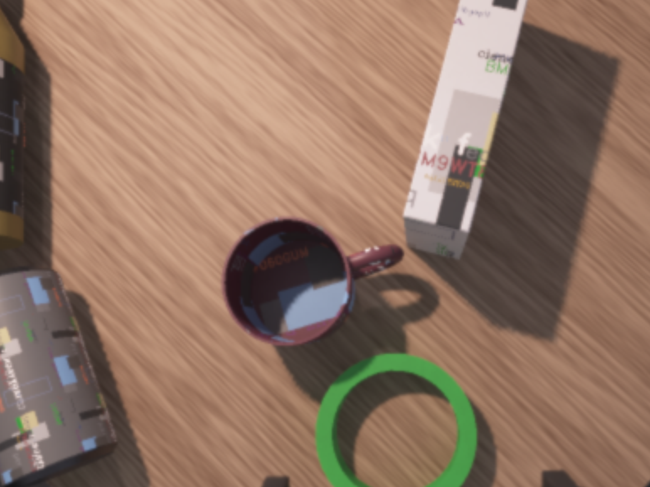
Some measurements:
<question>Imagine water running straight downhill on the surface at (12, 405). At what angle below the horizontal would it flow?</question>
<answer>Roughly 1°</answer>
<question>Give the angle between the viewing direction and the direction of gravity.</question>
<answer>Roughly 13°</answer>
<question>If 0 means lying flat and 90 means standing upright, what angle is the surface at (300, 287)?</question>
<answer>Roughly 0°</answer>
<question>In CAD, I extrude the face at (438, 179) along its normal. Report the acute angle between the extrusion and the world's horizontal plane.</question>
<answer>Roughly 90°</answer>
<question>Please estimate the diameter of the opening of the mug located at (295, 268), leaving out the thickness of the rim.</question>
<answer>Roughly 0.070m</answer>
